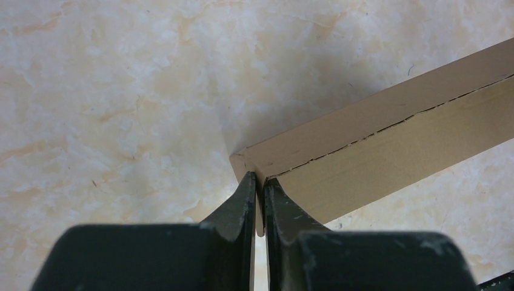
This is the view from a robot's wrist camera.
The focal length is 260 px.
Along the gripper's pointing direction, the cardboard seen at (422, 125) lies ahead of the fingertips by 4.8 cm.
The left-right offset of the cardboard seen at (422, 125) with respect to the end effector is 11.4 cm to the right.
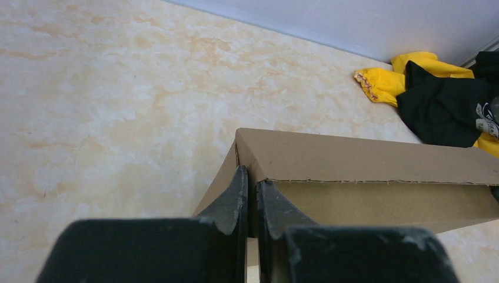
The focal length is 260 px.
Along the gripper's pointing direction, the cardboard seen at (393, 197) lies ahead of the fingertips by 1.1 cm.
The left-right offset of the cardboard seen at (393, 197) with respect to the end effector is 10.8 cm to the right.
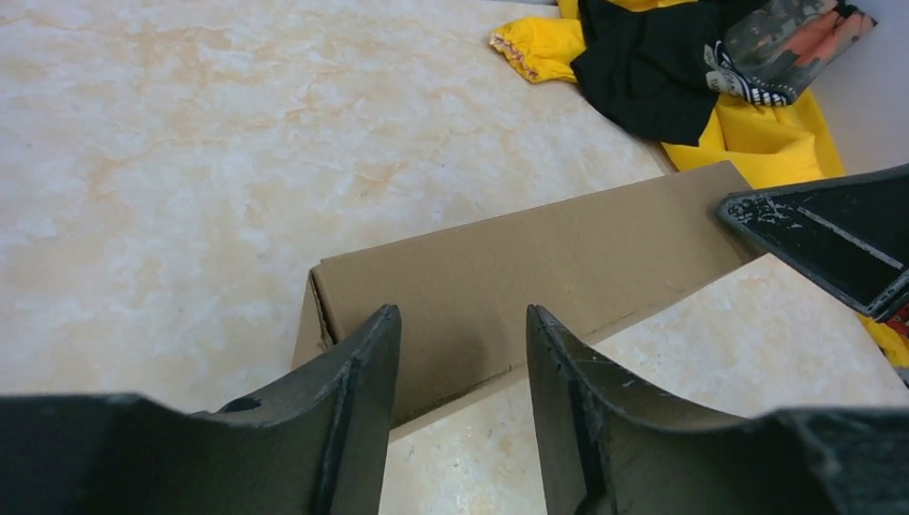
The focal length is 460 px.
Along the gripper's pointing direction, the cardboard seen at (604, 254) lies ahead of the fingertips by 5.3 cm.
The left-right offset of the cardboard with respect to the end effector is 6.3 cm to the right.
